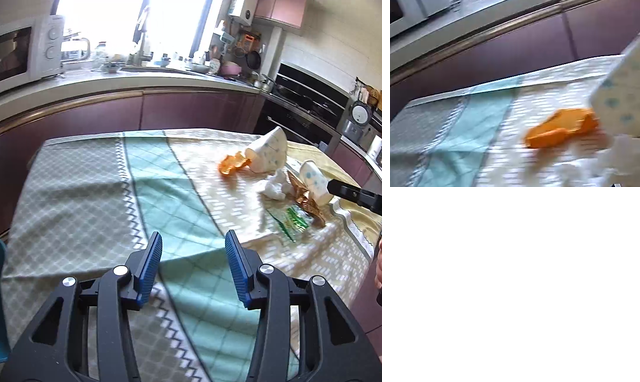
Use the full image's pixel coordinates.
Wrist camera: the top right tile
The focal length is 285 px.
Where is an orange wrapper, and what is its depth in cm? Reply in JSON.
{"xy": [557, 130], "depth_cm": 28.3}
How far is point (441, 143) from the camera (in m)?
0.355
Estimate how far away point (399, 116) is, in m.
0.469
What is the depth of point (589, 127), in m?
0.278
